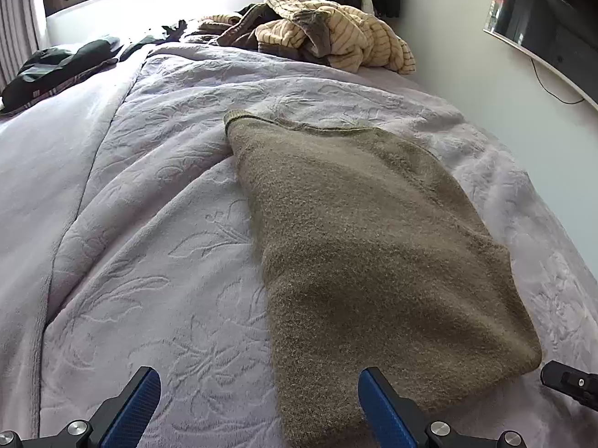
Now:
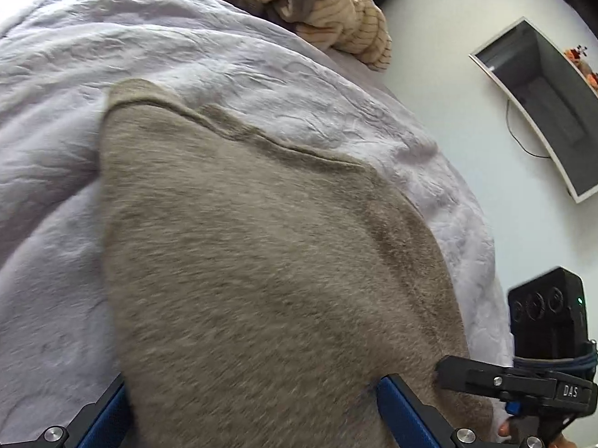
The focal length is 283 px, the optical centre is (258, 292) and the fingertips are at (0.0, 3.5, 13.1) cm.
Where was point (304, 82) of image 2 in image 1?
[335, 96]
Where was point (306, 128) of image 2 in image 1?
[340, 122]
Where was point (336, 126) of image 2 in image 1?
[362, 117]
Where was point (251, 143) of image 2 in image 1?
[303, 130]
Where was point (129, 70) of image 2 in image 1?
[226, 110]
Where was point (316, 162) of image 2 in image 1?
[341, 132]
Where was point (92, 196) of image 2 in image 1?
[227, 162]
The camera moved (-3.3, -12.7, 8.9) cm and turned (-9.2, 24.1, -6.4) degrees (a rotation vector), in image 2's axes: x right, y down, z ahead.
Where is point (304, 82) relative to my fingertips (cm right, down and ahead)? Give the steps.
In image 1: (335, 96)
Lens distortion: too large to triangulate
Estimated depth ≈ 21.1 cm
Right of the camera ≈ 4.4 cm
Down from the camera ≈ -20.0 cm
Offset = (right, down, depth) − fingertips = (4.4, -20.0, 21.1) − (0.0, 3.5, 13.1) = (4.4, -23.5, 8.0) cm
Between the fingers? no
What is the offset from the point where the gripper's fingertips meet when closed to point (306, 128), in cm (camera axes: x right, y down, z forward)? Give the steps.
In image 1: (340, 122)
Lens distortion: too large to triangulate
Estimated depth ≈ 19.4 cm
Right of the camera ≈ 3.8 cm
Down from the camera ≈ -13.0 cm
Offset = (right, down, depth) − fingertips = (3.8, -13.0, 19.4) − (0.0, 3.5, 13.1) = (3.8, -16.5, 6.3) cm
Between the fingers? no
